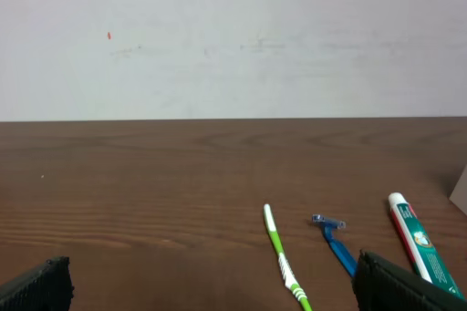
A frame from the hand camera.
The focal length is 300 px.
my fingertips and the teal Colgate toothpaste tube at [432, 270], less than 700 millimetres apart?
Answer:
Yes.
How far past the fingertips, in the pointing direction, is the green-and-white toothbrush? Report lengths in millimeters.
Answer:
119 millimetres.
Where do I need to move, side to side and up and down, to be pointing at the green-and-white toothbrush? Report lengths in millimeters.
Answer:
Right 80 millimetres, then down 144 millimetres.
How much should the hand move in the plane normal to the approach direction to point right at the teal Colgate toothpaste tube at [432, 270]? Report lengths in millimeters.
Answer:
Right 209 millimetres, then down 134 millimetres.
